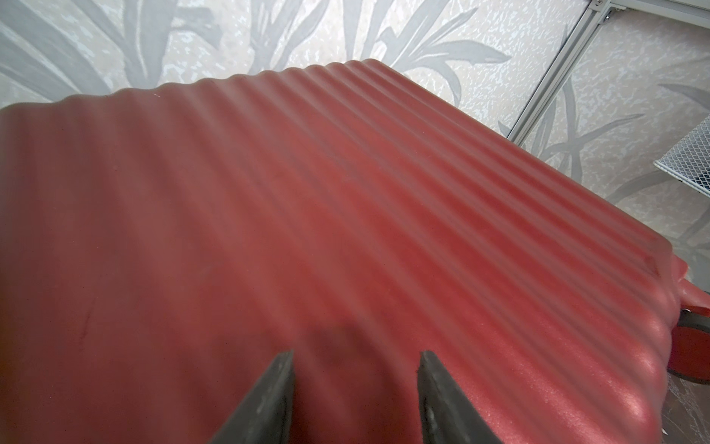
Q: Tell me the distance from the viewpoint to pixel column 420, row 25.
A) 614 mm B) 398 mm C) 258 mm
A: B)
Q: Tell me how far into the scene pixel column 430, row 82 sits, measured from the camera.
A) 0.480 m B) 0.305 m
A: A)
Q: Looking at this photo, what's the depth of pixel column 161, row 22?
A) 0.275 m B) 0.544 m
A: A)
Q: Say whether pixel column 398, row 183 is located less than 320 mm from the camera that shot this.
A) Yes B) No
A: A)
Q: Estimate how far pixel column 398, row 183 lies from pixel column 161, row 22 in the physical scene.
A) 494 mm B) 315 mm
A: B)
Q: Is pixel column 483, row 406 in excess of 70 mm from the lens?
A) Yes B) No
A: A)
